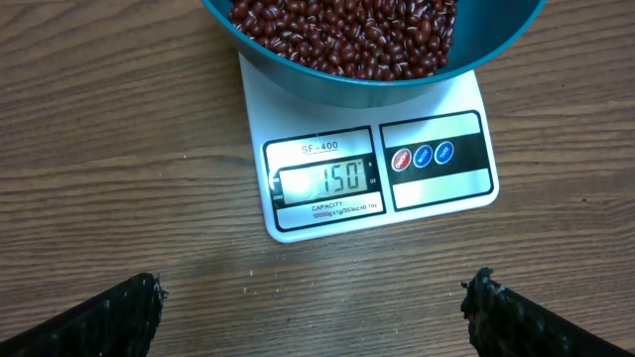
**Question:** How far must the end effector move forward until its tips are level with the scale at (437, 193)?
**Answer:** 4.3 inches

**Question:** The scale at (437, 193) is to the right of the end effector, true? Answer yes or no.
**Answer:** yes

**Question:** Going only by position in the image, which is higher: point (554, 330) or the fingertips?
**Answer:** the fingertips

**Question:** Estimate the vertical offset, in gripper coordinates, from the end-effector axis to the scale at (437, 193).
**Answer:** 1.0 inches down

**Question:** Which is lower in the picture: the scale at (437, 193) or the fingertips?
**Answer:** the fingertips

